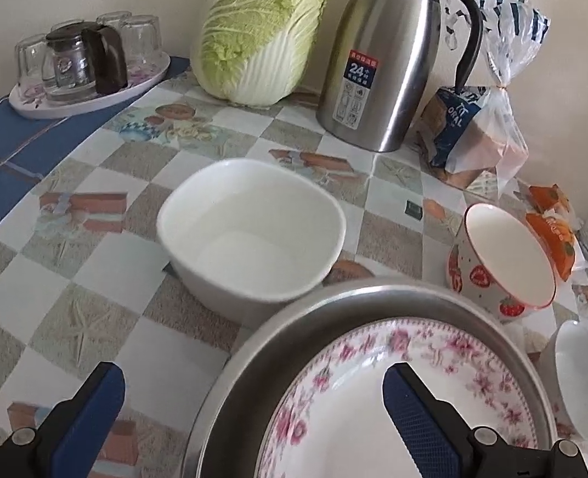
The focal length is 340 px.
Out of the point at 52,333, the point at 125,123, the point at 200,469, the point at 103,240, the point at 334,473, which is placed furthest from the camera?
the point at 125,123

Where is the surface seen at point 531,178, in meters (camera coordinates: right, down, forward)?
(0.434, -0.119, 0.495)

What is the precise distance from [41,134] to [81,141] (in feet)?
0.247

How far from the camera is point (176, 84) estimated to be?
1.448ft

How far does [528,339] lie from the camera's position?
270 millimetres

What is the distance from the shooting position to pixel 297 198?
0.243 metres

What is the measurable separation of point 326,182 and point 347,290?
0.183 meters

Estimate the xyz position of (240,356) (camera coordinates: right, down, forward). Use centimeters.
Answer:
(-2.4, 5.3, 14.4)

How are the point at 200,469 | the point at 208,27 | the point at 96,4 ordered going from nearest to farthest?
the point at 200,469, the point at 208,27, the point at 96,4

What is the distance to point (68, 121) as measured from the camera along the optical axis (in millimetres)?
345

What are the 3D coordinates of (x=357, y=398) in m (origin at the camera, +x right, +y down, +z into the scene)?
(0.037, 0.085, 0.167)

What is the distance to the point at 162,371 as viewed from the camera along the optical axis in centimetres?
18.7

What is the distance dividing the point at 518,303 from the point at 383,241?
13.7 cm

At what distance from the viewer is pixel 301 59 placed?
0.374 m

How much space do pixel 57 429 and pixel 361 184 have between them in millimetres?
342

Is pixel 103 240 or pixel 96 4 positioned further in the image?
pixel 96 4

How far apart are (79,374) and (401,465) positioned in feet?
0.677

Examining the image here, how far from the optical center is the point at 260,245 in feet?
0.893

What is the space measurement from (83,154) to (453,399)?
1.320 ft

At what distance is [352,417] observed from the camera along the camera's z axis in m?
0.161

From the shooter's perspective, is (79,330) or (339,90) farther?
(339,90)

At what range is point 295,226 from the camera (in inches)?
10.04
